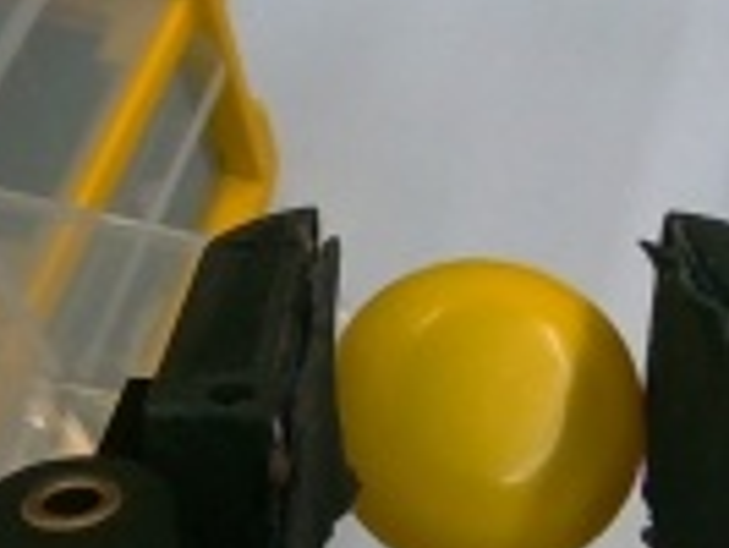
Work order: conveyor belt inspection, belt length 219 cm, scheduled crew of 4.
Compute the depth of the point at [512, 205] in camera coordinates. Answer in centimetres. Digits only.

44.8

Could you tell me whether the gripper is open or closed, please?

Partly open, around an object

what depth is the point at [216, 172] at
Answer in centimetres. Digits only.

42.2

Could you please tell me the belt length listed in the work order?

The listed belt length is 219 cm.

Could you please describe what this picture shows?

A shiny yellow round object sits between two dark gripper jaws above a pale surface, with clear plastic and yellow-edged container parts at the upper left.

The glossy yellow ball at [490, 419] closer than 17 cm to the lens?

Yep

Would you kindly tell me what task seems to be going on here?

The gripper seems to be grasping a round object.

